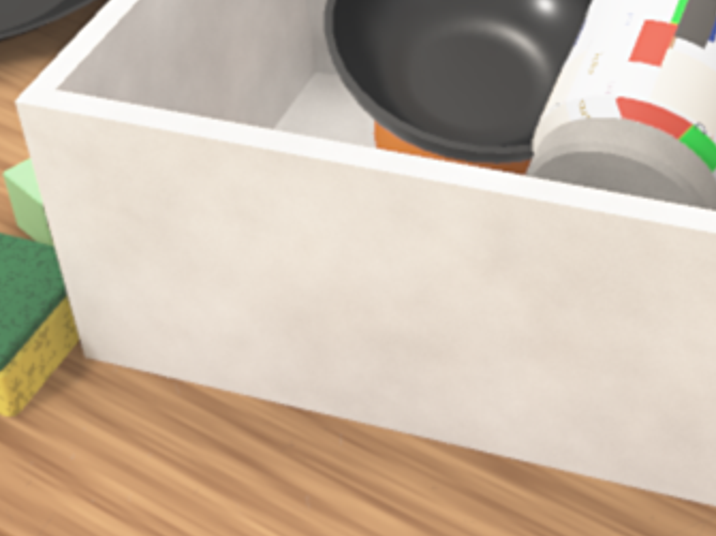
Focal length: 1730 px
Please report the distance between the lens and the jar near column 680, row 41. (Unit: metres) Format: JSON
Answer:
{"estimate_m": 0.545}
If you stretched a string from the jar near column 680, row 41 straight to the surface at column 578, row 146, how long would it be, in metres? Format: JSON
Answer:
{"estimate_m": 0.052}
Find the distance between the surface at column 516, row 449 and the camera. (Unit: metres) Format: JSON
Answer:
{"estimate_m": 0.602}
